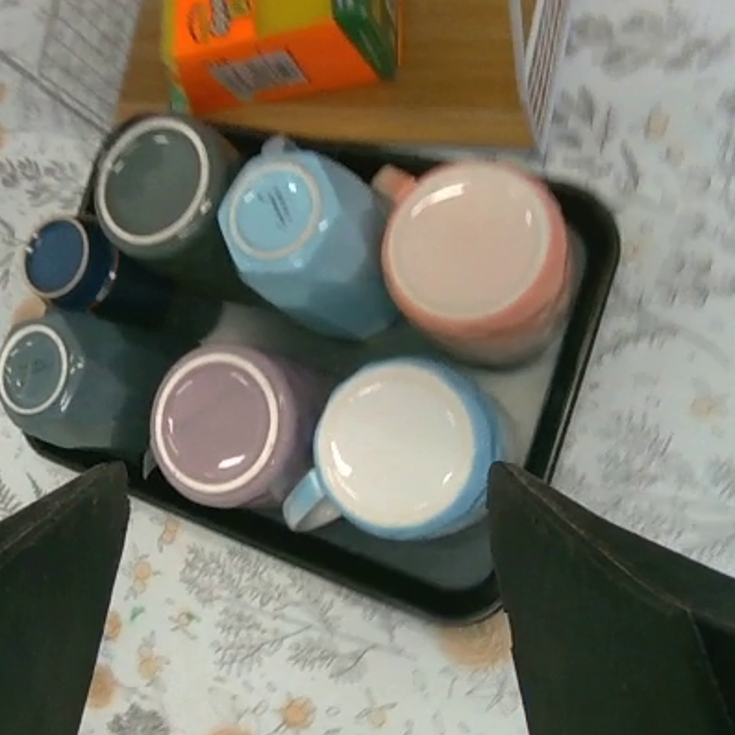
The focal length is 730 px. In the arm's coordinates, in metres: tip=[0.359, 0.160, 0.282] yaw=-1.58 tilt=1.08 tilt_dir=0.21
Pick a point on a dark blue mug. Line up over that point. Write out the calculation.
Dark blue mug: pixel (74, 269)
Where the gripper would land: (467, 492)
Error right in the image ≈ -0.219 m
Error up in the image ≈ 0.127 m
Image right, in the arm's axes = (cos(yaw), sin(yaw)) = (cos(-1.58), sin(-1.58)) = (-0.009, -1.000)
Image up, in the arm's axes = (-sin(yaw), cos(yaw)) = (1.000, -0.009)
Move = error right × image right + error up × image up = -0.219 × (-0.009, -1.000) + 0.127 × (1.000, -0.009) = (0.129, 0.218) m
New position = tip + move = (0.359, 0.160) + (0.129, 0.218) = (0.488, 0.378) m
Length of the move = √(0.129² + 0.218²) = 0.253 m
Lined up before the move (within 0.02 m)? 0.253 ≥ 0.02, so no
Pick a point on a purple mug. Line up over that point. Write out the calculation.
Purple mug: pixel (239, 408)
Where the gripper would land: (467, 492)
Error right in the image ≈ -0.110 m
Error up in the image ≈ 0.042 m
Image right, in the arm's axes = (cos(yaw), sin(yaw)) = (cos(-1.58), sin(-1.58)) = (-0.009, -1.000)
Image up, in the arm's axes = (-sin(yaw), cos(yaw)) = (1.000, -0.009)
Move = error right × image right + error up × image up = -0.110 × (-0.009, -1.000) + 0.042 × (1.000, -0.009) = (0.043, 0.110) m
New position = tip + move = (0.359, 0.160) + (0.043, 0.110) = (0.402, 0.270) m
Length of the move = √(0.043² + 0.110²) = 0.118 m
Lined up before the move (within 0.02 m)? 0.118 ≥ 0.02, so no
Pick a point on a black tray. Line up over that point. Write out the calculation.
Black tray: pixel (404, 574)
Where the gripper would land: (467, 492)
Error right in the image ≈ -0.052 m
Error up in the image ≈ -0.043 m
Image right, in the arm's axes = (cos(yaw), sin(yaw)) = (cos(-1.58), sin(-1.58)) = (-0.009, -1.000)
Image up, in the arm's axes = (-sin(yaw), cos(yaw)) = (1.000, -0.009)
Move = error right × image right + error up × image up = -0.052 × (-0.009, -1.000) + (-0.043) × (1.000, -0.009) = (-0.043, 0.052) m
New position = tip + move = (0.359, 0.160) + (-0.043, 0.052) = (0.316, 0.212) m
Length of the move = √((-0.043)² + 0.052²) = 0.067 m
Lined up before the move (within 0.02 m)? 0.067 ≥ 0.02, so no
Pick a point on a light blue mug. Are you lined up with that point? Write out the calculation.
Light blue mug: pixel (300, 219)
Where the gripper would land: (467, 492)
Error right in the image ≈ -0.067 m
Error up in the image ≈ 0.123 m
Image right, in the arm's axes = (cos(yaw), sin(yaw)) = (cos(-1.58), sin(-1.58)) = (-0.009, -1.000)
Image up, in the arm's axes = (-sin(yaw), cos(yaw)) = (1.000, -0.009)
Move = error right × image right + error up × image up = -0.067 × (-0.009, -1.000) + 0.123 × (1.000, -0.009) = (0.124, 0.066) m
New position = tip + move = (0.359, 0.160) + (0.124, 0.066) = (0.483, 0.226) m
Length of the move = √(0.124² + 0.066²) = 0.140 m
Lined up (within 0.02 m)? 0.140 ≥ 0.02, so no
